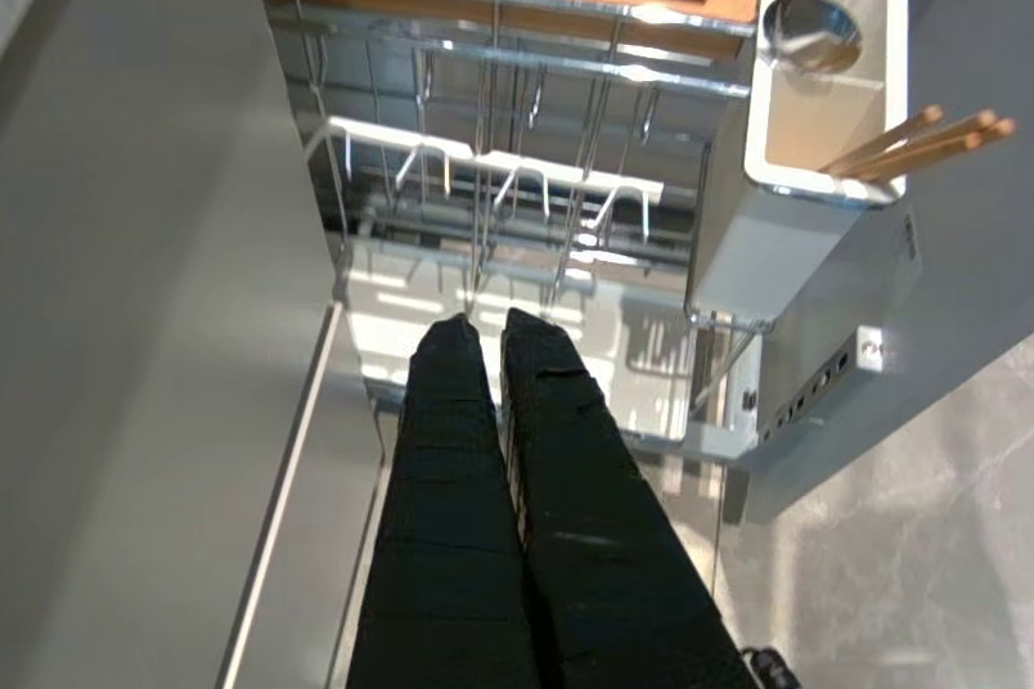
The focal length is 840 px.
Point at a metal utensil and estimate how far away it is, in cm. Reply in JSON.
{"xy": [812, 32], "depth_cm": 43.8}
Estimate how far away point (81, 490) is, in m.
0.265
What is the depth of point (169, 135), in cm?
27.9
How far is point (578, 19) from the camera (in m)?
0.495
